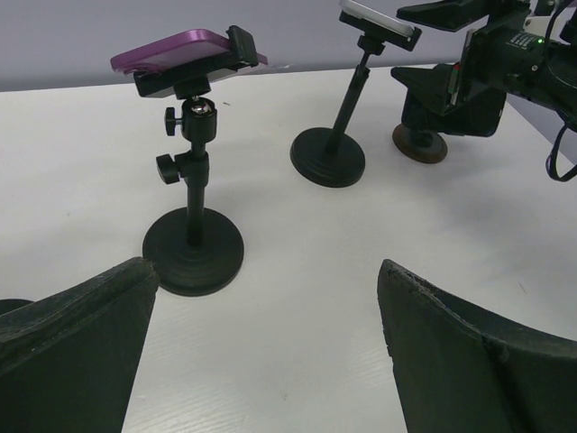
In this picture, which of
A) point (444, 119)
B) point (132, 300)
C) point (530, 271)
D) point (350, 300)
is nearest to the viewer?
point (132, 300)

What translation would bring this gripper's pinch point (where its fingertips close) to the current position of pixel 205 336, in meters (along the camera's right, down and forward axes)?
(-0.075, 0.103, 0.239)

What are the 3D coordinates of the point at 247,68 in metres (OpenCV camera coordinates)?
(-0.032, -0.113, 0.298)

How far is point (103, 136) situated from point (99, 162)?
0.164ft

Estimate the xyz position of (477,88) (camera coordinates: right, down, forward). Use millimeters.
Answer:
(208, -140, 436)

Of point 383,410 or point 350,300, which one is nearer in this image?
point 383,410

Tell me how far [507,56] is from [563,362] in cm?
42.1

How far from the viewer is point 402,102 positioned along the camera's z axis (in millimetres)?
724

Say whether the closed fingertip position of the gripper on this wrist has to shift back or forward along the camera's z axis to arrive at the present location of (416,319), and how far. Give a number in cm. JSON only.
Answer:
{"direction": "back", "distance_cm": 4.4}

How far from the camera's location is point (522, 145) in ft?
2.351

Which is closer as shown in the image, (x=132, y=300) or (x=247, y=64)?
(x=132, y=300)

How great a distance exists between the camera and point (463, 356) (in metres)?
0.078

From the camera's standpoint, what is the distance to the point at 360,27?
0.384m

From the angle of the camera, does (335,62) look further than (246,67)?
Yes

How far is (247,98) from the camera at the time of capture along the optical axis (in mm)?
638

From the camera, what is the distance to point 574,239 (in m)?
0.590

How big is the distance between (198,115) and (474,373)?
26.3cm

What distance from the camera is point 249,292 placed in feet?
1.405

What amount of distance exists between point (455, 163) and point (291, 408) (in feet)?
1.543

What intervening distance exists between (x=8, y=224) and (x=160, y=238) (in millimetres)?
169

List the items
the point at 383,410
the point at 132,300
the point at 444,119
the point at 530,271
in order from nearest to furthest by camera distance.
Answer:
the point at 132,300 → the point at 383,410 → the point at 530,271 → the point at 444,119

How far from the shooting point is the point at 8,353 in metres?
0.068

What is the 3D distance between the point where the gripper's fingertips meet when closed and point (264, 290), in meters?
0.293

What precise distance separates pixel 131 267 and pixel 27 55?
568 mm

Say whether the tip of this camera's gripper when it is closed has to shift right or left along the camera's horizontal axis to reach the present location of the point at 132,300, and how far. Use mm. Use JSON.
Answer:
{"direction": "left", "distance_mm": 41}

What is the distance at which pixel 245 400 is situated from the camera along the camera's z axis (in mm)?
361

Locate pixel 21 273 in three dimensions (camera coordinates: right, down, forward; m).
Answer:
(-0.274, 0.059, 0.388)
